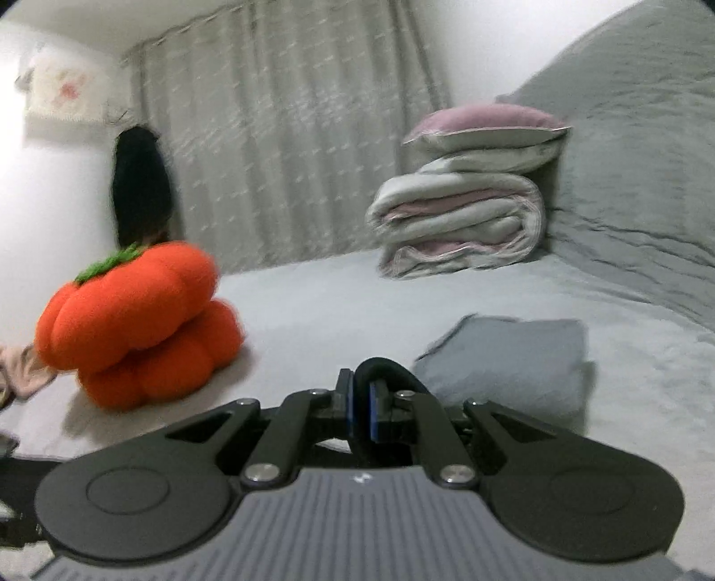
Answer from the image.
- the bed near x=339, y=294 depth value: 853 millimetres
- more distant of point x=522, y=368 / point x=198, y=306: point x=198, y=306
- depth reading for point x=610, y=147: 552 millimetres
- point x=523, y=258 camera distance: 810 millimetres
